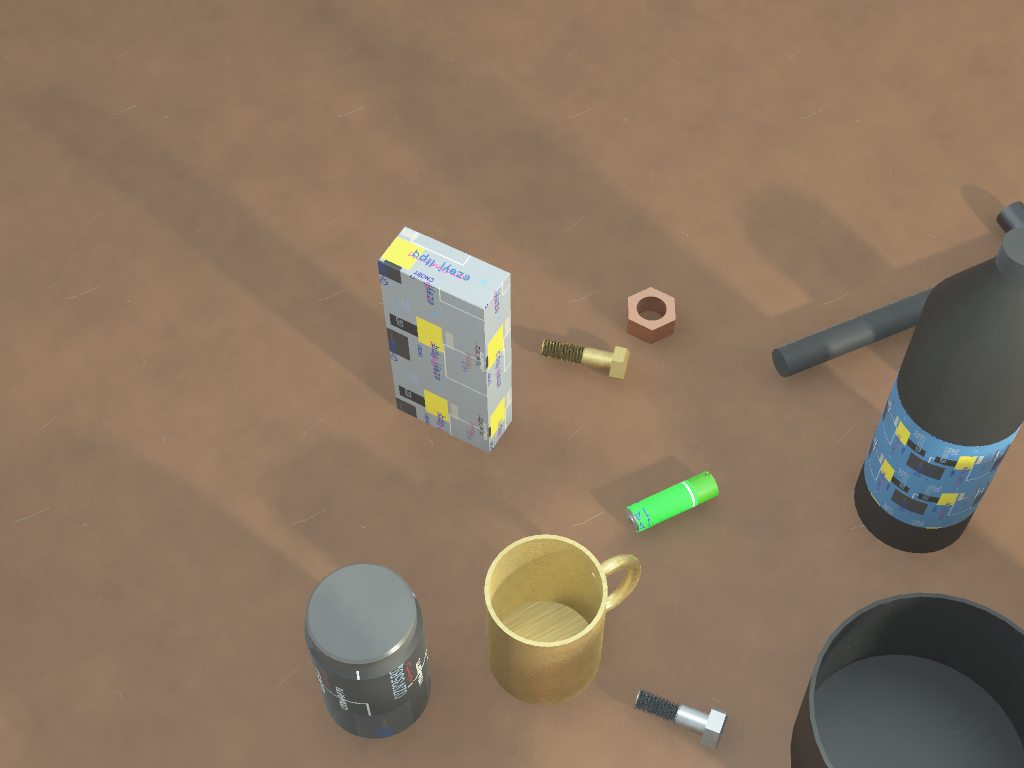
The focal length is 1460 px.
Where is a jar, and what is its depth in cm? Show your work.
Pixel: (368, 650)
Edge pixels: (312, 660), (425, 641)
Apparent size = √((425 - 312)² + (660 - 641)²) = 115 px
Physical size ≈ 7.3 cm
Depth = focal length × physical size / apparent size = 1460 × 7.3 / 115 = 92.7 cm
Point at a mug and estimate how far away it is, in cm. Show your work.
Pixel: (550, 609)
Edge pixels: (485, 586), (602, 640)
Apparent size = √((602 - 485)² + (640 - 586)²) = 129 px
Physical size ≈ 8.7 cm
Depth = focal length × physical size / apparent size = 1460 × 8.7 / 129 = 98.5 cm
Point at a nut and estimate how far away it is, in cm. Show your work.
Pixel: (653, 304)
Edge pixels: (651, 287), (651, 343)
Apparent size = 343 - 287 = 56 px
Physical size ≈ 4.8 cm
Depth = focal length × physical size / apparent size = 1460 × 4.8 / 56 = 125.1 cm
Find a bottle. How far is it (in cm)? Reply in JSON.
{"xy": [949, 407], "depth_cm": 93.9}
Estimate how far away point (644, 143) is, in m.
1.328
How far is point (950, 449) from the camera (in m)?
0.973
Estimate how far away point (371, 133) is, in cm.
133.7
